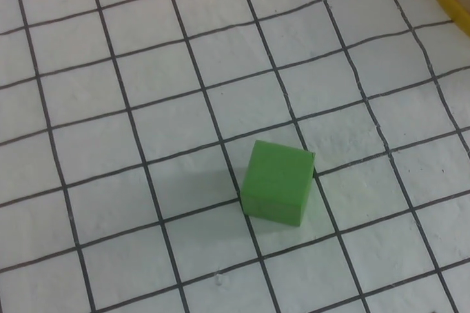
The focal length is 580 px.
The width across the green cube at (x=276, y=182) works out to 37 millimetres.
